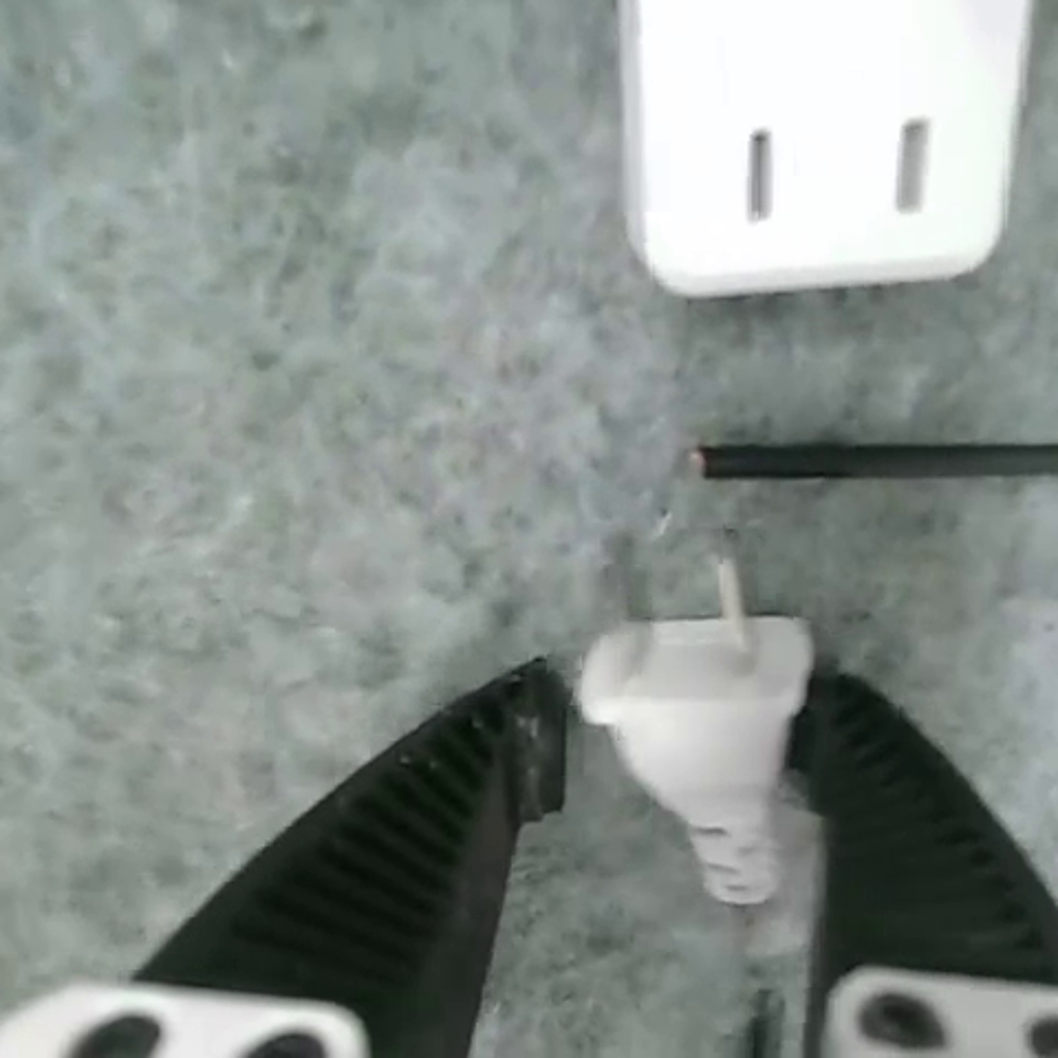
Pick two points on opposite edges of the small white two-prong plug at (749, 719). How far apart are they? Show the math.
Actual span ≈ 2.3 cm
Edges: (648, 793), (809, 677)
Span in pixels = √((809 − 648)² + (793 − 677)²) = 198 px
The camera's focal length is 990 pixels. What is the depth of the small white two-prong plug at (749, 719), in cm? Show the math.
Depth = focal length × actual span / span in pixels = 990 × 2.3 / 198 = 11.5 cm
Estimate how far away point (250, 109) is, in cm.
8.9
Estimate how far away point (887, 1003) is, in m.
0.075
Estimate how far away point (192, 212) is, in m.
0.092
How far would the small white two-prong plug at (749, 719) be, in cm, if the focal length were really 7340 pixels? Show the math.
Depth = focal length × actual span / span in pixels = 7340 × 2.3 / 198 = 85.3 cm
